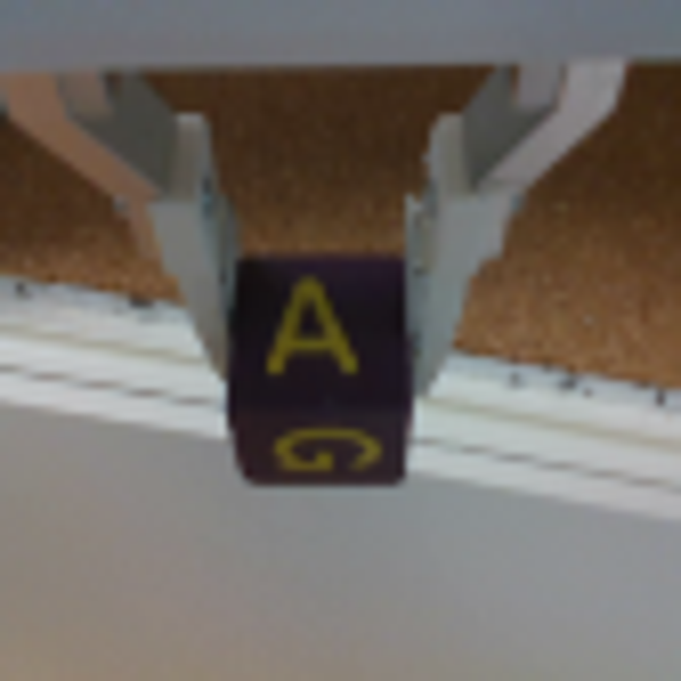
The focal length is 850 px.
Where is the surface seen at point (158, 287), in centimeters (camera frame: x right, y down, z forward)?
(-6.7, -1.9, 29.9)

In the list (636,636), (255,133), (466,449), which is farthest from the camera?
(255,133)

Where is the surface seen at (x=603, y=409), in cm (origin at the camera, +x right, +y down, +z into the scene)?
(8.9, 2.4, 29.8)

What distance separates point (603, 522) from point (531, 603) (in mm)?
38

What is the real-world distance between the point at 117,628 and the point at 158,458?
56 mm

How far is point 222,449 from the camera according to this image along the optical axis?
10.72 inches

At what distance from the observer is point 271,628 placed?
235mm

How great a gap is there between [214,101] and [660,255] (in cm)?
21.0

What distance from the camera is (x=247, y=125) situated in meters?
0.39

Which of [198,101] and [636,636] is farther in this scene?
[198,101]

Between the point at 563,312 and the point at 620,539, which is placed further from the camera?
the point at 563,312

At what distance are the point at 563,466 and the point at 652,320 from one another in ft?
0.24

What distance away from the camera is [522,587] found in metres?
0.25

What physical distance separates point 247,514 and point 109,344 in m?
0.08

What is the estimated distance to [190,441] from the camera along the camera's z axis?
0.27m

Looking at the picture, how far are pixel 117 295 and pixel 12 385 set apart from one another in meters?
0.05

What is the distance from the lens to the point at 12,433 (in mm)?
267

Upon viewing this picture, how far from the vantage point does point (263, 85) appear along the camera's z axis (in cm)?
41.5

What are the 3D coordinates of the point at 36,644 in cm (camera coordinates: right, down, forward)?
(-8.1, 7.9, 22.5)

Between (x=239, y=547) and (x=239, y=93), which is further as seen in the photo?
(x=239, y=93)

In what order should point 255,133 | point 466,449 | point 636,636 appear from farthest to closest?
point 255,133 > point 466,449 > point 636,636

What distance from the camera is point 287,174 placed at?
360mm

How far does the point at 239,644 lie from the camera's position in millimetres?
231
